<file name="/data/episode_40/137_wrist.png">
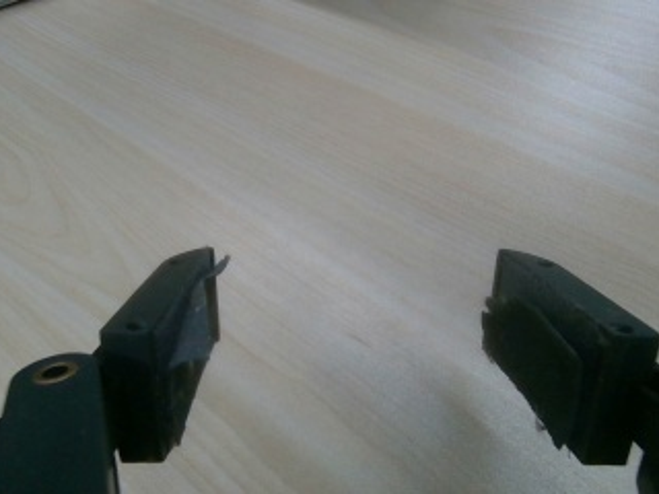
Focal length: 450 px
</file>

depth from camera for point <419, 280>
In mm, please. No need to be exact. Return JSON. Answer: {"answer_mm": 147}
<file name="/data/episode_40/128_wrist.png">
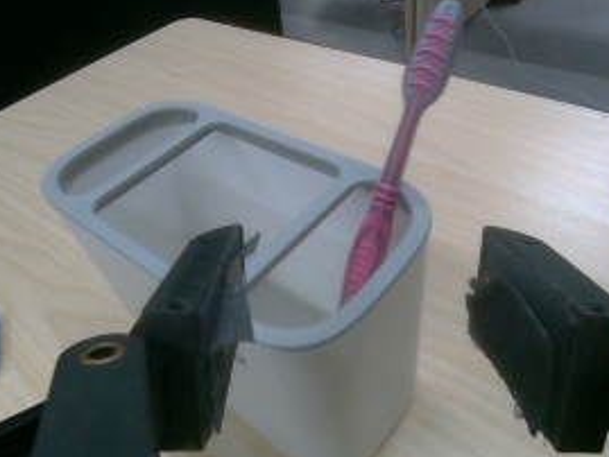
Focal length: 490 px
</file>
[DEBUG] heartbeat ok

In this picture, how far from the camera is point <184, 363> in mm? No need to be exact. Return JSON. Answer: {"answer_mm": 71}
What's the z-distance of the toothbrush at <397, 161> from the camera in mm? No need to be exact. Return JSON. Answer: {"answer_mm": 166}
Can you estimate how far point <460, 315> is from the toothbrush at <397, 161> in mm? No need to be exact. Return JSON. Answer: {"answer_mm": 127}
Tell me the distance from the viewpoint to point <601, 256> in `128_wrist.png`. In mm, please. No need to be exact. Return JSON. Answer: {"answer_mm": 274}
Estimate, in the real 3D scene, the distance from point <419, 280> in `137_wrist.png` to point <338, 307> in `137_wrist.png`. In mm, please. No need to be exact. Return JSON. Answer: {"answer_mm": 28}
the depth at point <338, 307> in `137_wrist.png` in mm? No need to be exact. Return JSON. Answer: {"answer_mm": 144}
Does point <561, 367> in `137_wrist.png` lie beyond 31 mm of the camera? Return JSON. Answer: {"answer": true}
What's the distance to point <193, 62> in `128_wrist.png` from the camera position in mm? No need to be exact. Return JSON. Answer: {"answer_mm": 514}
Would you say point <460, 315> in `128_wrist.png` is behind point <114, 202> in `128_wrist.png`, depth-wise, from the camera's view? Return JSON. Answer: {"answer": true}
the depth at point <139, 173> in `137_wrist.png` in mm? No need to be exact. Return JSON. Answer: {"answer_mm": 183}
